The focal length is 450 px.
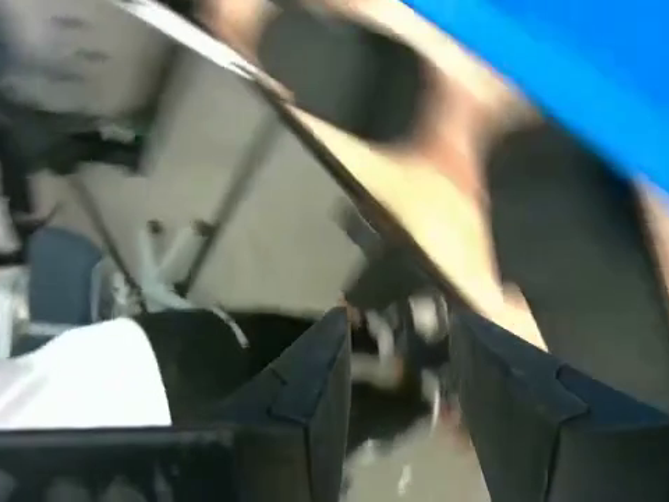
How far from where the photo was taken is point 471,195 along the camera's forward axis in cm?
40.1

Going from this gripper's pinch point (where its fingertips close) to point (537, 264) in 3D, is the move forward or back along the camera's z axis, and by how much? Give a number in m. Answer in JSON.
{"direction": "forward", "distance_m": 0.231}

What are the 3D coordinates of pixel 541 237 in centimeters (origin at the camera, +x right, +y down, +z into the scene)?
(15.9, -1.0, 33.6)

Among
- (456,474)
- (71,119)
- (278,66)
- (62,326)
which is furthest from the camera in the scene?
(62,326)

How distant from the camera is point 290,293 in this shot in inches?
68.16

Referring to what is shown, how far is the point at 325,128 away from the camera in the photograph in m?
0.508

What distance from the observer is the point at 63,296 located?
167.5cm

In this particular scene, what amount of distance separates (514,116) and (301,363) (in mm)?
356

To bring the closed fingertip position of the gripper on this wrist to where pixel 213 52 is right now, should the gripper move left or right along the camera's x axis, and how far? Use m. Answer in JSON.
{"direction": "left", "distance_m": 0.175}

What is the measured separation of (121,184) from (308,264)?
1589 millimetres

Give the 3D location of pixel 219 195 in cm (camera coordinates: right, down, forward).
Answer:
(-50.4, -24.5, 204.9)

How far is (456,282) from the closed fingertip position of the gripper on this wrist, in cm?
32.1

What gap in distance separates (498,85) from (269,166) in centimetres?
150.2

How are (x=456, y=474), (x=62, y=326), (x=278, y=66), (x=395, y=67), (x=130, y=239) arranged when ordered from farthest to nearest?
1. (x=130, y=239)
2. (x=62, y=326)
3. (x=456, y=474)
4. (x=278, y=66)
5. (x=395, y=67)

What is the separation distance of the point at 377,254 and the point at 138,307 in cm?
204.6

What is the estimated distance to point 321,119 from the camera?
19.08 inches

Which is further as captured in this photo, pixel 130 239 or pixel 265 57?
pixel 130 239

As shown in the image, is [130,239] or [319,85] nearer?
[319,85]

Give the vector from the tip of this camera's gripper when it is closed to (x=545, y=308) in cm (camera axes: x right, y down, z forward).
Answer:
(14.4, 2.7, 22.9)

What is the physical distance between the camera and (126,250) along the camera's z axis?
8.562 ft

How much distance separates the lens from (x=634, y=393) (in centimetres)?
31.2

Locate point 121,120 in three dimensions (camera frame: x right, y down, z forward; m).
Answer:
(-0.339, -0.209, 0.748)

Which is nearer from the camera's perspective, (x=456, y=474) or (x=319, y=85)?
(x=319, y=85)

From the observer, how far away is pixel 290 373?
73 millimetres

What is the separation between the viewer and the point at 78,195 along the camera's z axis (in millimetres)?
3133

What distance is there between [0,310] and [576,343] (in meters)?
1.684

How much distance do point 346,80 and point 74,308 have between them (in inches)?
61.04
